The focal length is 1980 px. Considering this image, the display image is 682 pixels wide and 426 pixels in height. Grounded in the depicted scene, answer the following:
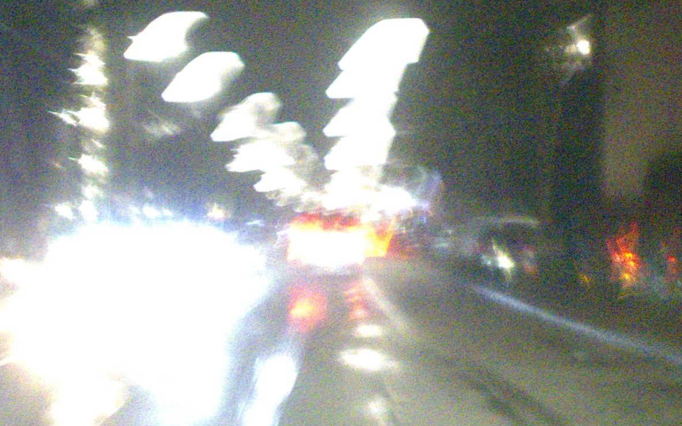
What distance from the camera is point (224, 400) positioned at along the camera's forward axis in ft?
52.3

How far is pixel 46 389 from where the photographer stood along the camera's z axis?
17118 mm

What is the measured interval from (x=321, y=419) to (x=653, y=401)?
3351 millimetres

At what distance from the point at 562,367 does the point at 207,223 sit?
4398cm

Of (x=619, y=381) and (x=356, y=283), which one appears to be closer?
(x=619, y=381)

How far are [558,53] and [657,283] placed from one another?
2414 centimetres

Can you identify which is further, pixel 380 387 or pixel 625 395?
pixel 380 387

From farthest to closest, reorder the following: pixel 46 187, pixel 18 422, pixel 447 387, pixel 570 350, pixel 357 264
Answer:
pixel 46 187, pixel 357 264, pixel 570 350, pixel 447 387, pixel 18 422

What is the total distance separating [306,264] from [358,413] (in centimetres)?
4288

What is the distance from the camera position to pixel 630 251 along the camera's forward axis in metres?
42.4

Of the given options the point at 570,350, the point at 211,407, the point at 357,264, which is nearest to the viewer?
the point at 211,407

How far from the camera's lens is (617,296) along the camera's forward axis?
38.2 m

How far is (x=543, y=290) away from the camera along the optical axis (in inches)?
1963

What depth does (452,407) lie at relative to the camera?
622 inches

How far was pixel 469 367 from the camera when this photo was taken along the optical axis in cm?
1962

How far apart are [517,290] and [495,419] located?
3527 cm

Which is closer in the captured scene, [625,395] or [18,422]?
[18,422]

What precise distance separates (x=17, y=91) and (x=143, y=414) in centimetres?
4963

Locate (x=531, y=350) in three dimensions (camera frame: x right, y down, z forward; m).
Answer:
(2.13, 1.52, 22.17)

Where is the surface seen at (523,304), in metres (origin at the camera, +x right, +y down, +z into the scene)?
(4.57, 2.28, 49.63)

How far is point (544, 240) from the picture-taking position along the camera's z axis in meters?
51.8

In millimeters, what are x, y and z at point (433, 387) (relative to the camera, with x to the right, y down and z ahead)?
(820, 1537, 17508)

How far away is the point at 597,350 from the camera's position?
22.3m
